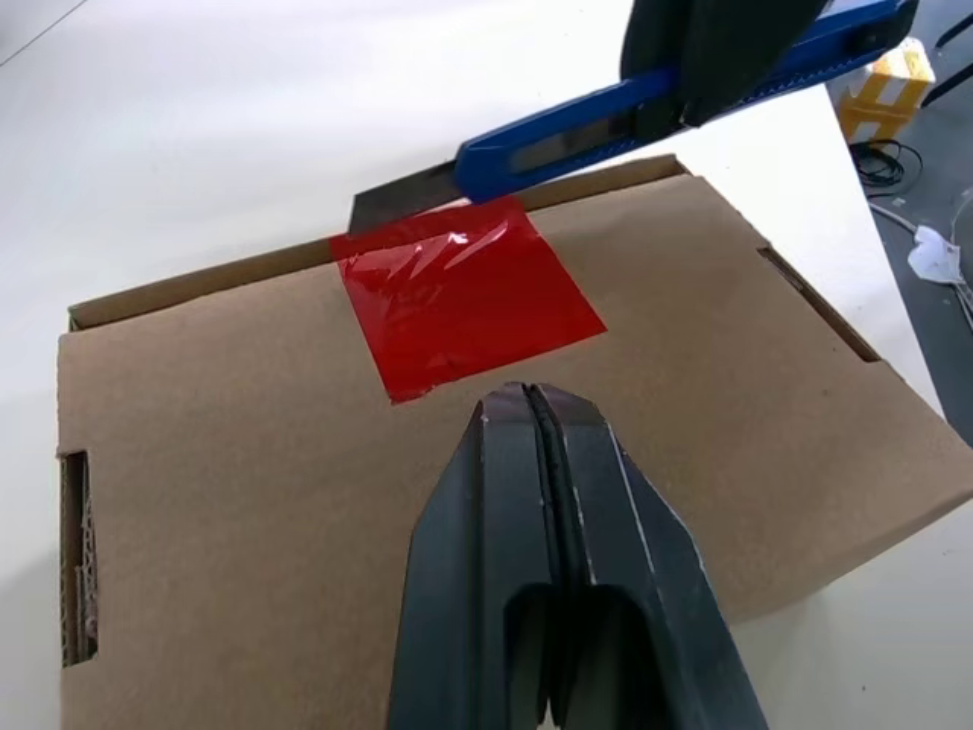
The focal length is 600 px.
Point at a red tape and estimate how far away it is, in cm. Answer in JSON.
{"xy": [475, 297], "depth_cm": 13.9}
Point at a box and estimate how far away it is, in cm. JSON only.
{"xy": [248, 485], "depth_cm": 10.7}
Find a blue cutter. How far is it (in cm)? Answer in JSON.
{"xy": [596, 128], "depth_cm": 12.0}
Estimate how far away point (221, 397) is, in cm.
11.9
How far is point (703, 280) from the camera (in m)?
0.14
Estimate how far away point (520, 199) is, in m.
0.16
